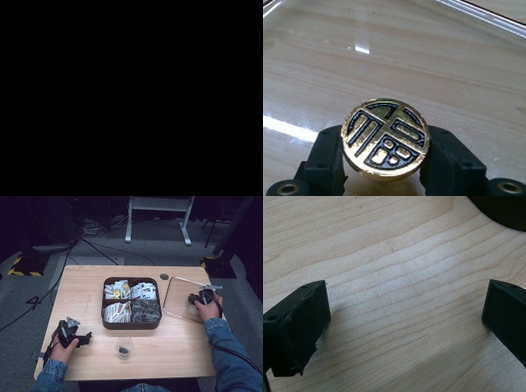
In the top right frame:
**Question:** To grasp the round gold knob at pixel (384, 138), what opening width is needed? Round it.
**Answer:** About 3 cm.

